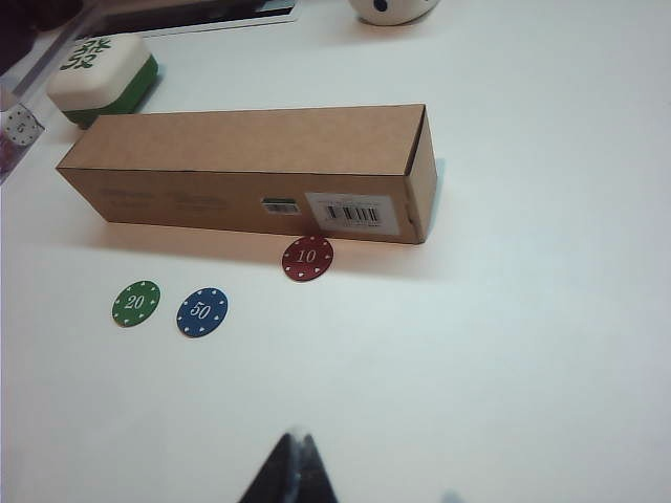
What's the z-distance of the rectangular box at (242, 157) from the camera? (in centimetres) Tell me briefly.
It's 32.8 centimeters away.
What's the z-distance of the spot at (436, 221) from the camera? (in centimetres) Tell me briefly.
It's 33.6 centimeters away.
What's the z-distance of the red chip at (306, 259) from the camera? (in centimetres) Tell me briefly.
It's 34.7 centimeters away.
